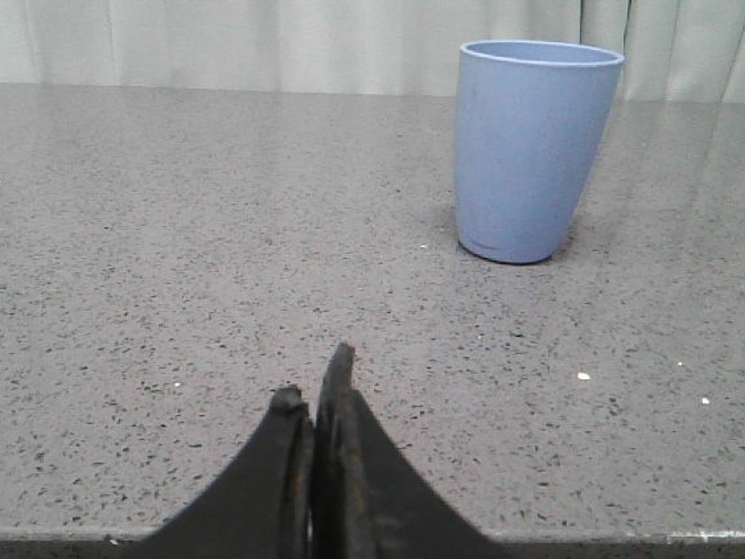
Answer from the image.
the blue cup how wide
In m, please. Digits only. 0.070
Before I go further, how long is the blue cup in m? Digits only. 0.121
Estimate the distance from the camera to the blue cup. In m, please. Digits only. 0.312
